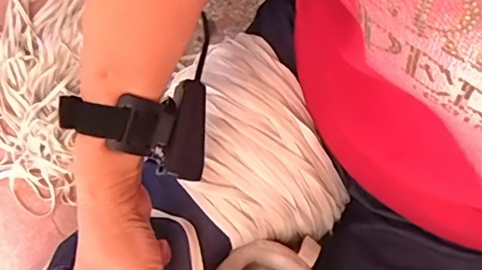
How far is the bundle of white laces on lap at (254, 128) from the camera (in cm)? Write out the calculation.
Endpoints: (227, 39), (316, 239)
Physical size ≈ 17.7 cm
Apparent size = √((316 − 227)² + (239 − 39)²) = 219 px
Focal length ≈ 510 px
Distance = focal length × physical size ÷ apparent size = 510 × 17.7 ÷ 219 = 41.2 cm
